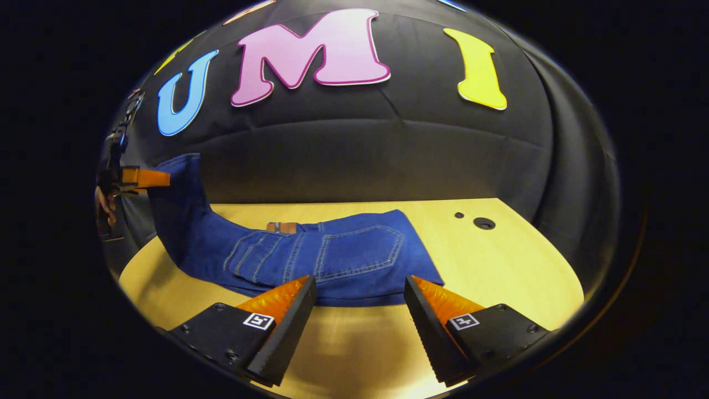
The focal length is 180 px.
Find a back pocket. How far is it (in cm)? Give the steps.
Pixel: (358, 252)
Endpoints: (317, 259), (402, 243)
Size in pixels = sqrt((402 - 317)**2 + (259 - 243)**2) = 86 px
True size ~ 12.3 cm
Depth = focal length * true size / size in pixels = 180 * 12.3 / 86 = 25.7 cm
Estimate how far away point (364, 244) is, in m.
0.254
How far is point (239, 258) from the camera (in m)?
0.219
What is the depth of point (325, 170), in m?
0.418
